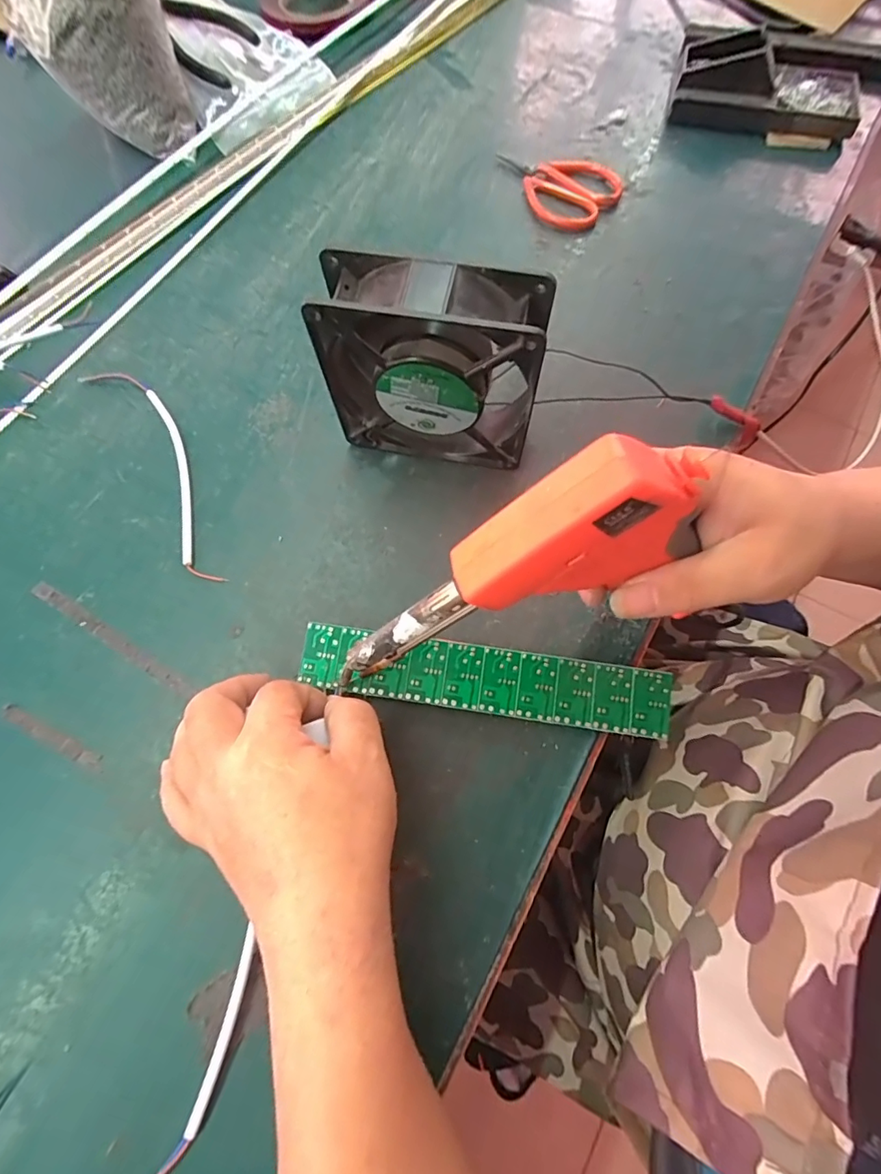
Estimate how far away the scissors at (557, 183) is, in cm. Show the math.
Edges: (504, 167), (617, 174)
True size across the line of sight ≈ 9.9 cm
Size in the image = √((617 − 504)² + (174 − 167)²) = 113 px
Focal length ≈ 500 px
Distance = focal length × true size / size in the image = 500 × 9.9 / 113 = 43.8 cm
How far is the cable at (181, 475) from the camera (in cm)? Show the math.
Edges: (108, 372), (226, 582)
True size across the line of sight ≈ 16.7 cm
Size in the image = √((226 − 108)² + (582 − 372)²) = 241 px
Distance = focal length × true size / size in the image = 500 × 16.7 / 241 = 34.6 cm
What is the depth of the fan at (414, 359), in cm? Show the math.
Edges: (302, 313), (546, 348)
True size across the line of sight ≈ 14.5 cm
Size in the image = √((546 − 302)² + (348 − 313)²) = 246 px
Distance = focal length × true size / size in the image = 500 × 14.5 / 246 = 29.5 cm
